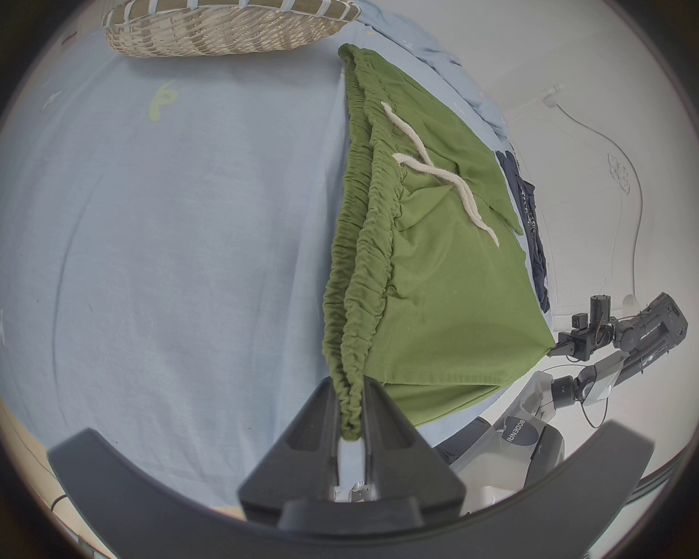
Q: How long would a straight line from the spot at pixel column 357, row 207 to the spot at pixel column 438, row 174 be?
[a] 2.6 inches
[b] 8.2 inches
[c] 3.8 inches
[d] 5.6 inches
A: [c] 3.8 inches
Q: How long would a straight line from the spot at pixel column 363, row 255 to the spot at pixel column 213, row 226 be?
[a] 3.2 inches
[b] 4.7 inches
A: [a] 3.2 inches
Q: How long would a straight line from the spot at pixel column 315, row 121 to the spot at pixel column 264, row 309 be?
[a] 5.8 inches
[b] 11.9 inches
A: [a] 5.8 inches
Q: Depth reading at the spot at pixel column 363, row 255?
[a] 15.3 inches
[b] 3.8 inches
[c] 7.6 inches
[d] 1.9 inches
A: [b] 3.8 inches
